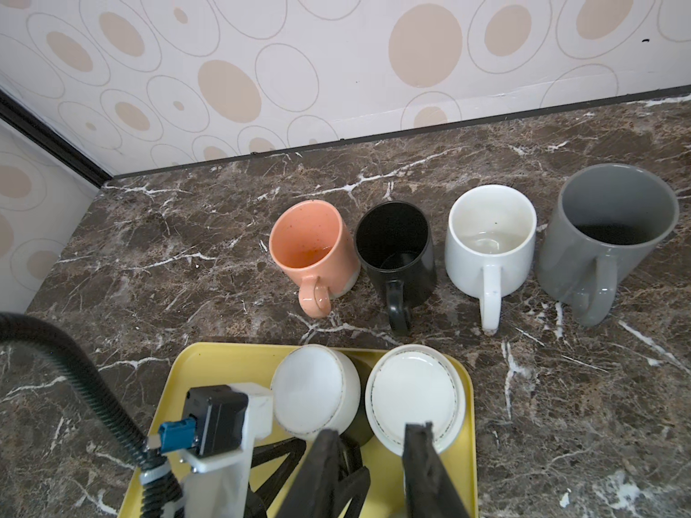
Q: How far from the tips of my gripper is the yellow tray at (206, 363)? Use millimetres. No need to be exact. Format: JSON
A: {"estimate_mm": 385}
Q: Are you pointing at the black mug at (393, 231) closely enough that the miss is under 20 mm? Format: JSON
A: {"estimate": false}
Q: Exercise: find the lateral displacement from the fingertips to the orange mug at (312, 250). Use millimetres. No need to be exact. Format: JSON Use signs: + is right.
A: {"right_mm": -73}
Q: relative position of the grey mug at (617, 208) wrt fingertips in gripper coords
Use millimetres. No need to be exact. Format: JSON Count right and up and forward as positive.
A: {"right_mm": 229, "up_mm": 8, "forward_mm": 208}
Q: Would the gripper have to move left or right to meet the white mug at (493, 218)? Format: JSON
A: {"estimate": "right"}
Q: Determine the axial distance between the fingertips and the black mug at (393, 231). Use millimetres. No need to be exact. Format: JSON
A: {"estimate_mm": 277}
Q: Along the approach vector, what's the offset from the TCP to the orange mug at (312, 250)? Use millimetres. No need to be exact. Format: JSON
A: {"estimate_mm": 314}
